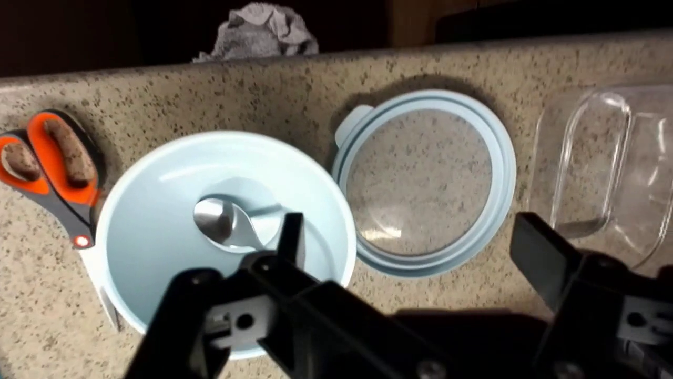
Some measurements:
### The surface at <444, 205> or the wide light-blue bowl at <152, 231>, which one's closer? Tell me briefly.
The wide light-blue bowl at <152, 231>, by the look of it.

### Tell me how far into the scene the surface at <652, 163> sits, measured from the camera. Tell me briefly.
It's roughly 0.399 meters from the lens.

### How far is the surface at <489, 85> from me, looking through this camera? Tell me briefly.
Maybe 0.362 meters.

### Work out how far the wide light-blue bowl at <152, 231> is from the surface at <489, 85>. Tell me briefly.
Somewhere around 0.323 meters.

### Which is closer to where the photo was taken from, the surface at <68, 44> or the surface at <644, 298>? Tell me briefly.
It's the surface at <644, 298>.

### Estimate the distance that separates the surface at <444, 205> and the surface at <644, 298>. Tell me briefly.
Looks like 0.284 meters.

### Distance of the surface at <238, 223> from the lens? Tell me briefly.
Maybe 0.337 meters.

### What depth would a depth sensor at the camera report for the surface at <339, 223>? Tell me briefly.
The surface at <339, 223> sits about 0.300 meters away.

